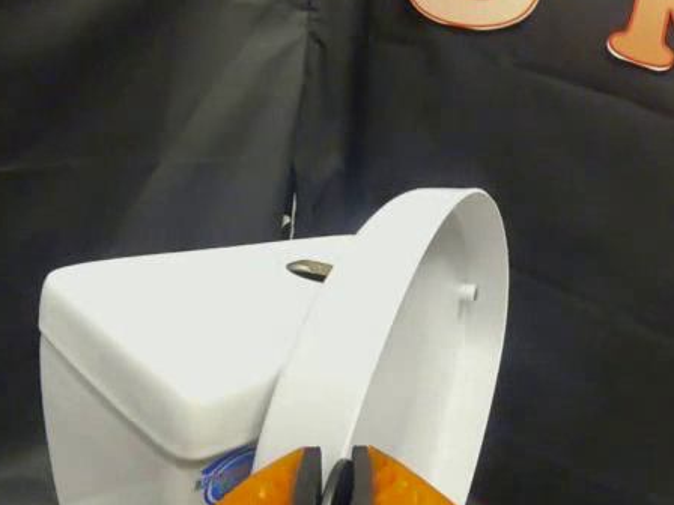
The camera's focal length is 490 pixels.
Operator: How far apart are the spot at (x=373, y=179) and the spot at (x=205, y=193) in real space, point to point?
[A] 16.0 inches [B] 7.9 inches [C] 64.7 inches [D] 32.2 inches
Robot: A
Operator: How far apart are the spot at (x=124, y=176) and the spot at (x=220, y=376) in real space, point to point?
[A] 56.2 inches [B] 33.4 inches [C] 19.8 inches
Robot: B
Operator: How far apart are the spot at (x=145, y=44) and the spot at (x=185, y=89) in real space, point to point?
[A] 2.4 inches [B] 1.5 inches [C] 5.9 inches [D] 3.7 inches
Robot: C
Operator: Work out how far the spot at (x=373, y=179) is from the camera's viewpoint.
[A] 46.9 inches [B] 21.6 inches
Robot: A
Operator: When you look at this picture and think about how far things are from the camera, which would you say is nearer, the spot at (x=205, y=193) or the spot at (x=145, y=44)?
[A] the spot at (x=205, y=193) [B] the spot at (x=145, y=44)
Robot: B
